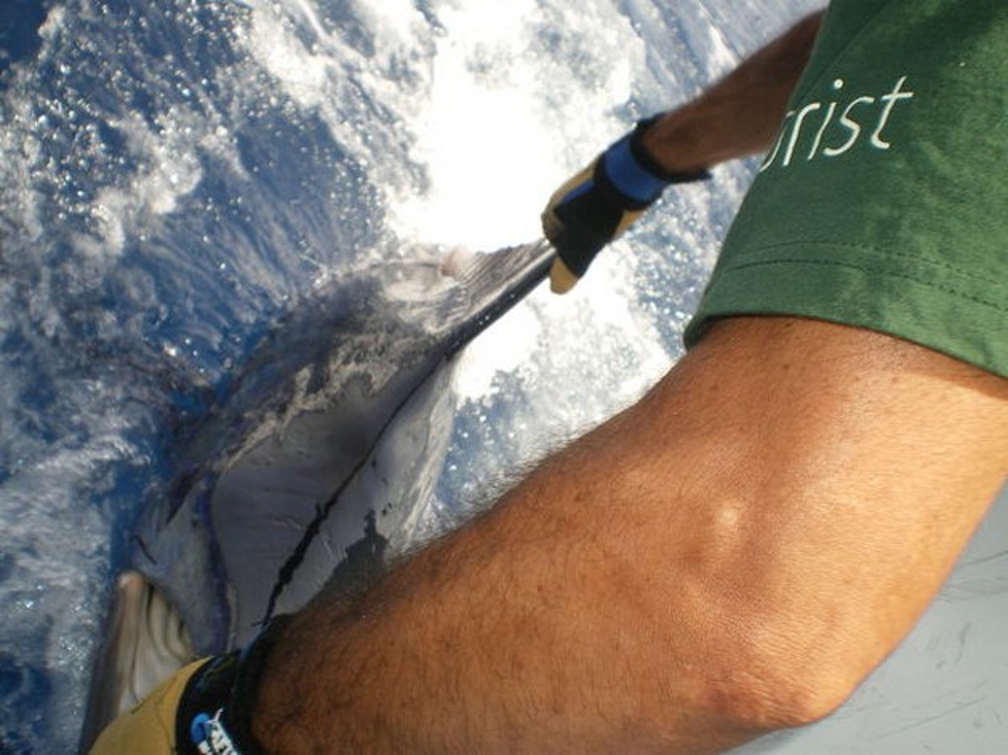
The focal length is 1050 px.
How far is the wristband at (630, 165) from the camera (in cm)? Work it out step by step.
Endpoints: (617, 140), (650, 203)
Actual size ~ 8.0 cm
Size in pixels = sqrt((650 - 617)**2 + (203 - 140)**2) = 71 px
Depth = focal length * actual size / size in pixels = 1050 * 8.0 / 71 = 118.3 cm
